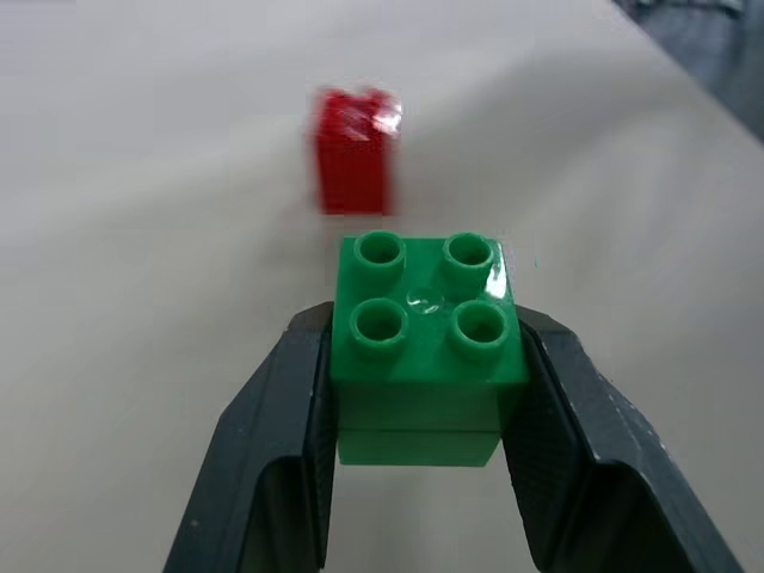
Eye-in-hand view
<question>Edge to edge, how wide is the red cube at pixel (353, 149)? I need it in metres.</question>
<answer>roughly 0.029 meters</answer>
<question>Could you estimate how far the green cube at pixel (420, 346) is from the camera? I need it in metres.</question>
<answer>Depth: 0.078 meters.</answer>
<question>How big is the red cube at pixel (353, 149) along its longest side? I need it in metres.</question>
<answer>Around 0.048 meters long.</answer>
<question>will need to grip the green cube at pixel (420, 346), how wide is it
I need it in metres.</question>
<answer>Close to 0.031 meters.</answer>
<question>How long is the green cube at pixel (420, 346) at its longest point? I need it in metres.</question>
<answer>Best guess, 0.045 meters.</answer>
